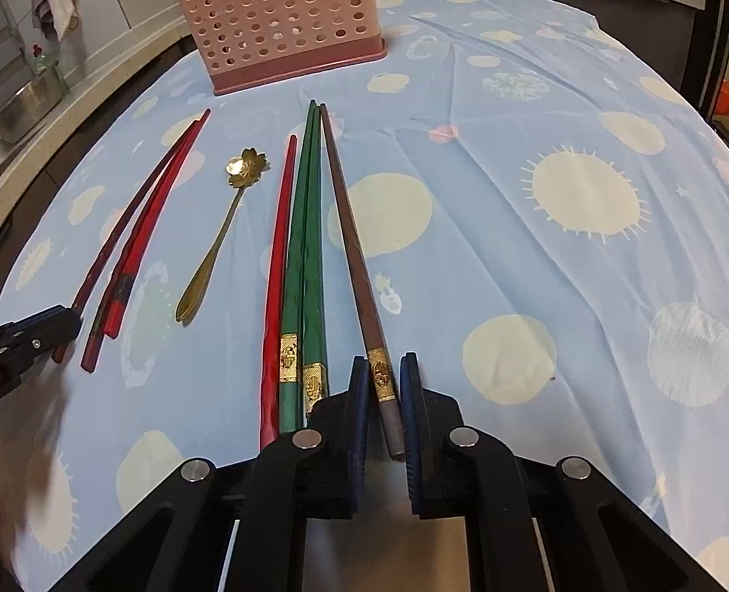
How far is point (x=644, y=330) from where the picture was taken?
(a) 2.7 inches
(b) 7.0 inches
(c) 4.3 inches

(c) 4.3 inches

Work out how far point (x=237, y=472) is from the camera's viewpoint.
(a) 2.9 inches
(b) 4.3 inches

(a) 2.9 inches

Point (x=556, y=50) is how far from point (x=383, y=261)?
(a) 8.0 inches
(b) 3.7 inches
(c) 5.4 inches
(d) 11.7 inches

(d) 11.7 inches

how far apart point (x=302, y=135) and point (x=492, y=222)
(a) 8.1 inches
(b) 4.0 inches
(c) 11.5 inches
(d) 5.7 inches

(d) 5.7 inches

camera to point (x=492, y=222) distance pls
(a) 10.5 inches
(b) 3.5 inches
(c) 6.1 inches
(d) 18.2 inches

(c) 6.1 inches

Could you tell me how far apart point (x=237, y=472) and point (x=126, y=254) really are?
(a) 12.8 inches
(b) 7.3 inches

(b) 7.3 inches

Are the camera and point (x=126, y=254) separated by more than 5 inches?
(a) Yes
(b) No

(a) Yes

Tell me the distance from the viewpoint to point (x=383, y=261).
(a) 8.6 inches
(b) 6.1 inches

(b) 6.1 inches

